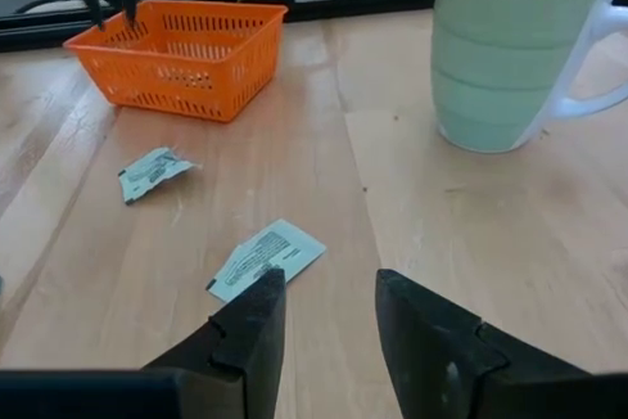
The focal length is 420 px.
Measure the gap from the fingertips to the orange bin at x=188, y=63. about 23.7 centimetres
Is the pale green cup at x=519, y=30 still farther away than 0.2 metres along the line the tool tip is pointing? no
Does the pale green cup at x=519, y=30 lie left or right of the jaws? right
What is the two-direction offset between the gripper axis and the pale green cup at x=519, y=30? right by 10.4 centimetres, up by 6.9 centimetres
